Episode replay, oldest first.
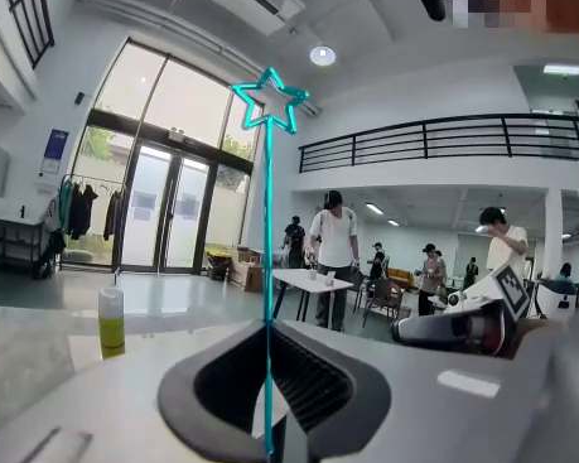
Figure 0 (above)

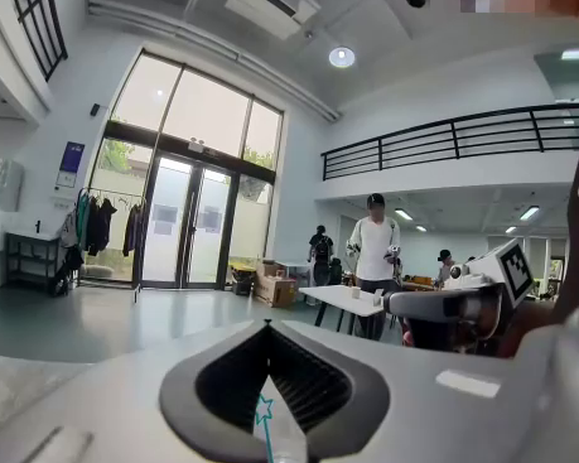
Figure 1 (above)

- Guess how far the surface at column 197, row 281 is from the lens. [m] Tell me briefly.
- 3.2 metres from the camera.
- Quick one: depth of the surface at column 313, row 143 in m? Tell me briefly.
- 4.7 metres, roughly.
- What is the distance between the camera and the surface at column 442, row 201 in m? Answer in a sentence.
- Its depth is about 3.6 metres.
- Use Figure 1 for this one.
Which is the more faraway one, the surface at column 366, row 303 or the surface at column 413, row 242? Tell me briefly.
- Farther: the surface at column 413, row 242
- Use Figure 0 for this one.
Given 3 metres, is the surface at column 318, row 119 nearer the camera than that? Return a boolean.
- False
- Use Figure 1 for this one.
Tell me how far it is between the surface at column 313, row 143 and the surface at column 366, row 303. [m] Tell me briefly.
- Close to 4.3 metres.
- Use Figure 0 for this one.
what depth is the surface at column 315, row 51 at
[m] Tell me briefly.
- Close to 3.1 metres.
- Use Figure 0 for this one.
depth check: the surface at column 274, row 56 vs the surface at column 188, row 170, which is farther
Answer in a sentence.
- The surface at column 274, row 56 is the more distant one.
